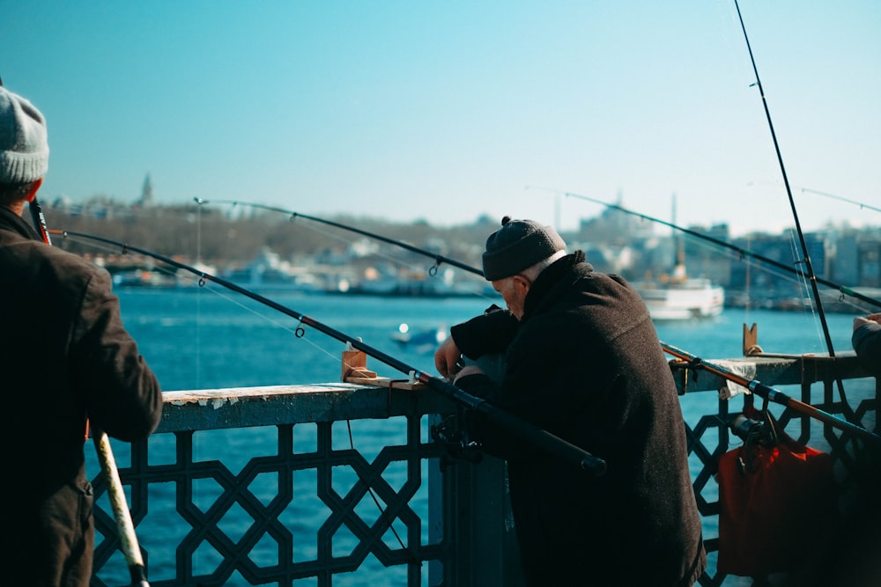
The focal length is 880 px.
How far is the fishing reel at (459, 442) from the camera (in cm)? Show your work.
Opposite edges: (442, 416), (473, 464)
Physical size ≈ 16.0 cm
Size in the image = √((473 − 442)² + (464 − 416)²) = 57 px
Distance from the camera = focal length × physical size ÷ size in the image = 880 × 16.0 ÷ 57 = 247.0 cm
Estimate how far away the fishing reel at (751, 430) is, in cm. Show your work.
Opposite edges: (730, 425), (778, 439)
Physical size ≈ 18.0 cm
Size in the image = √((778 − 730)² + (439 − 425)²) = 50 px
Distance from the camera = focal length × physical size ÷ size in the image = 880 × 18.0 ÷ 50 = 316.8 cm
